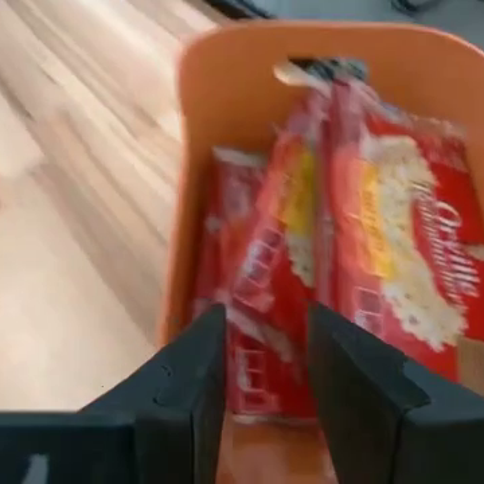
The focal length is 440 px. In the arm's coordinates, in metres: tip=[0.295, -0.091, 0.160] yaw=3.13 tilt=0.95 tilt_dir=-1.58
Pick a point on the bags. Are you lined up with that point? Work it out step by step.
Bags: pixel (394, 242)
Where the gripper would land if it went straight down: (254, 412)
Gap right in the picture ≈ 0.067 m
Gap up in the picture ≈ 0.070 m
Picture right, in the arm's axes = (cos(yaw), sin(yaw)) = (cos(3.13), sin(3.13)) = (-1.000, 0.012)
Picture up, in the arm's axes = (-sin(yaw), cos(yaw)) = (-0.012, -1.000)
Move = gap right * picture right + gap up * picture up = 0.067 * (-1.000, 0.012) + 0.070 * (-0.012, -1.000) = (-0.068, -0.069) m
New position = tip + move = (0.295, -0.091) + (-0.068, -0.069) = (0.227, -0.160) m
Length of the move = sqrt((-0.068)^2 + (-0.069)^2) = 0.097 m
Lined up (within 0.02 m)? 0.097 >= 0.02, so no
